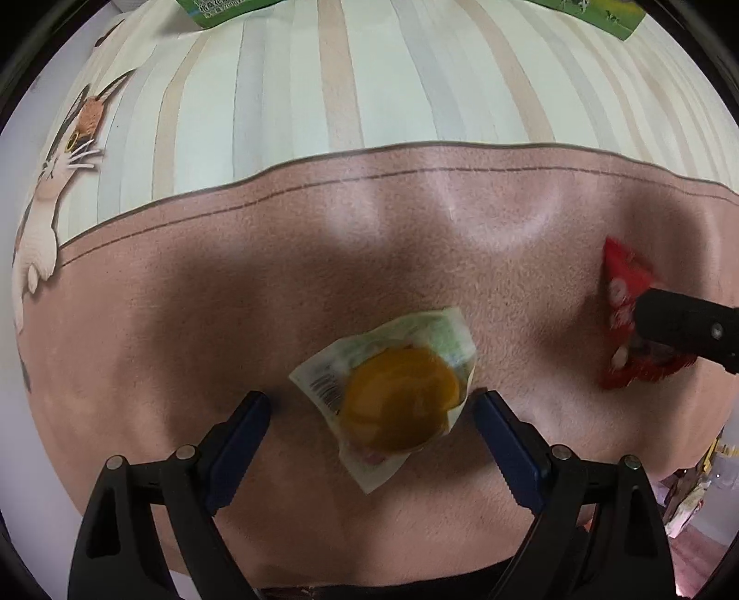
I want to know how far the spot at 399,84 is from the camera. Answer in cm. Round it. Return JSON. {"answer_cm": 10}
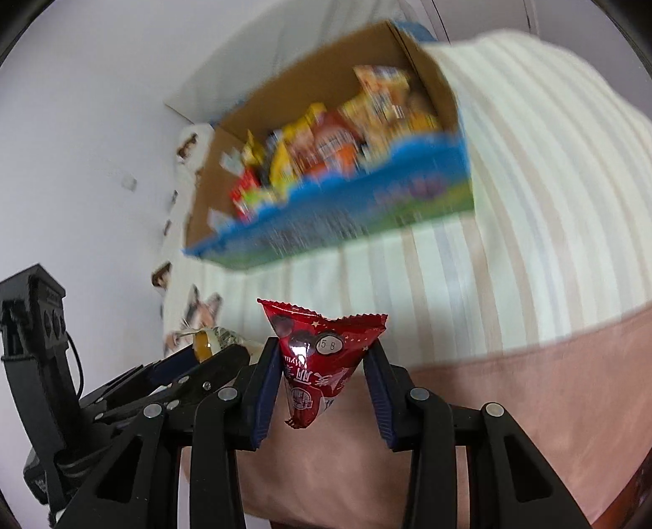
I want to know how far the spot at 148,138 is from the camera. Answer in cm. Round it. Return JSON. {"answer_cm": 112}
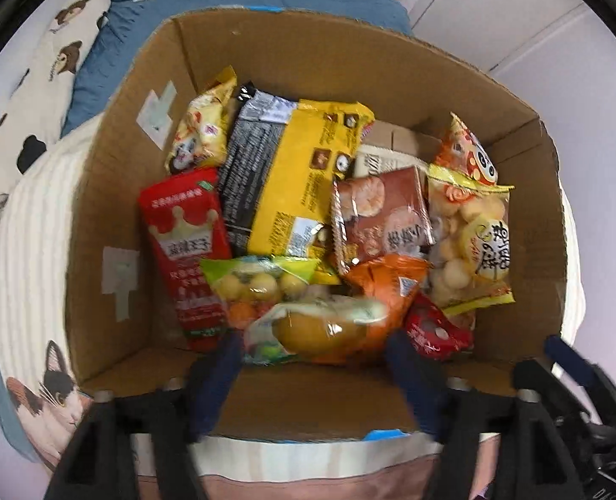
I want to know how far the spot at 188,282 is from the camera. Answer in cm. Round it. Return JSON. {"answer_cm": 16}
